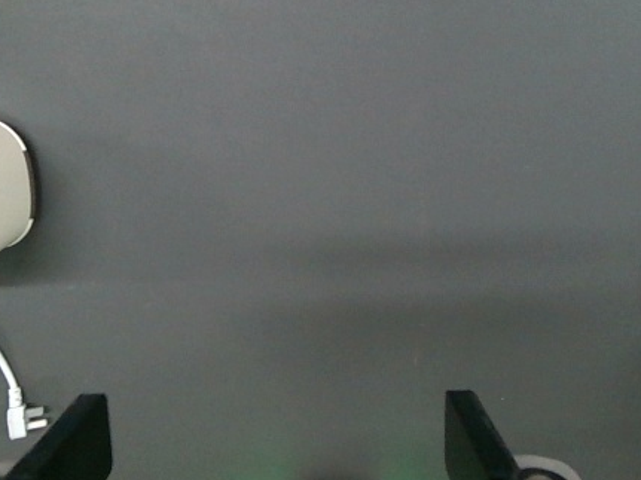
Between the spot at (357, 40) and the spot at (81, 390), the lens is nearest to the spot at (357, 40).
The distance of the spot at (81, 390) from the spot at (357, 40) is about 0.490 meters.
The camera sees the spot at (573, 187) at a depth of 0.620 meters.
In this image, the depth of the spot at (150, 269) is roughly 0.621 meters.
